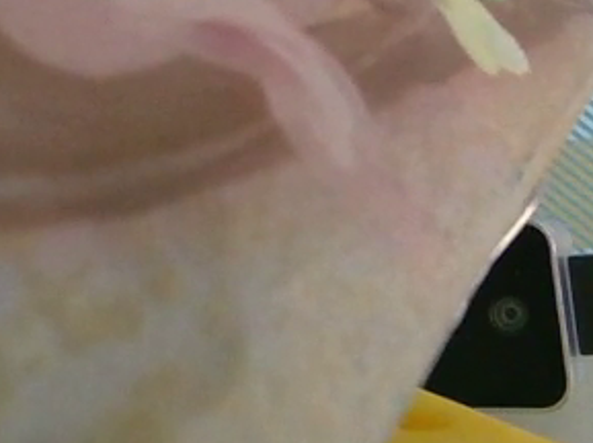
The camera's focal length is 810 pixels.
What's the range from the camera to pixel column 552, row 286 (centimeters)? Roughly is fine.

About 18 centimeters

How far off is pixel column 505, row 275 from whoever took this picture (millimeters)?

About 188 millimeters

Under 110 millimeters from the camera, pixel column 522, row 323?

No

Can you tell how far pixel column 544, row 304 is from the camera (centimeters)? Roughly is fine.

About 18 centimeters

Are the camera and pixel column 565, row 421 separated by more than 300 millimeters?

No

